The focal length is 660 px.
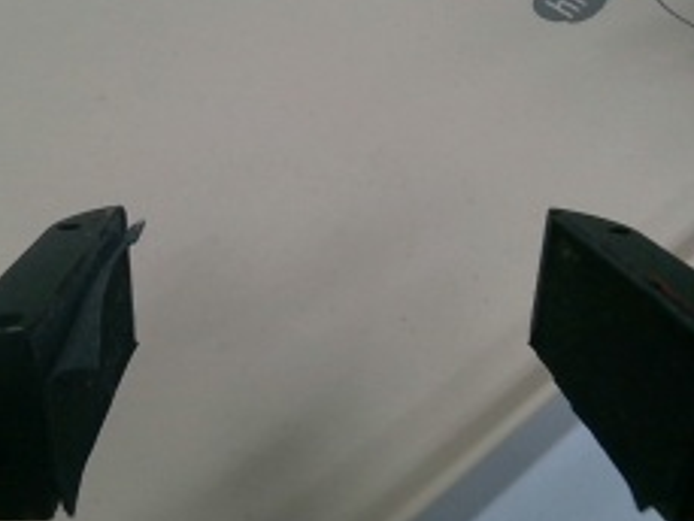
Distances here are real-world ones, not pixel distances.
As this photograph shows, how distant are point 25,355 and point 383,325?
0.099 metres

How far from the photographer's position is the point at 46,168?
0.532 feet

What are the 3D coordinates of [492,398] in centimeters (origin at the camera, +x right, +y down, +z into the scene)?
(3.1, 3.0, 15.0)

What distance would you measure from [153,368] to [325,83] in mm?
96

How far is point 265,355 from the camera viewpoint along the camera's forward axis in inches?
5.77

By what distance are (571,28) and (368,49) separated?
0.219 feet

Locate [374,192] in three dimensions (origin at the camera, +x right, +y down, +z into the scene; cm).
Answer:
(0.7, -1.8, 17.2)

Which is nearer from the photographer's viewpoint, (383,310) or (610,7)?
(383,310)

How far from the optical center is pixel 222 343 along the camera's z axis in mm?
146

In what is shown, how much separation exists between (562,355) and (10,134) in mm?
146

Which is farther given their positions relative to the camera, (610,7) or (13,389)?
(610,7)

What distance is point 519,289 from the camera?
0.539 feet

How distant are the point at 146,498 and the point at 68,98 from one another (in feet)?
0.360

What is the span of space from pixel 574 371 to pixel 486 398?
5.6 centimetres

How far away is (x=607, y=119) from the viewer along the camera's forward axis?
0.640 ft

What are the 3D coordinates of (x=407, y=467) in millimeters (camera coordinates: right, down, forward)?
(12, 42, 140)

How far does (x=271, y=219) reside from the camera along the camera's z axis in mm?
164

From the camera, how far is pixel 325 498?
0.441ft

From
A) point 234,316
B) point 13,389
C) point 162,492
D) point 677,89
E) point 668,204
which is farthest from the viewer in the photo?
point 677,89

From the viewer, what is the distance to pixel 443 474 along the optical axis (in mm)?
138

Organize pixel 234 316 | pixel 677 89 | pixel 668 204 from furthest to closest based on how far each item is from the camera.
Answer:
pixel 677 89 → pixel 668 204 → pixel 234 316

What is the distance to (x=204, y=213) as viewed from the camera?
0.162 meters

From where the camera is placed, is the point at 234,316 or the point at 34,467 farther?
the point at 234,316
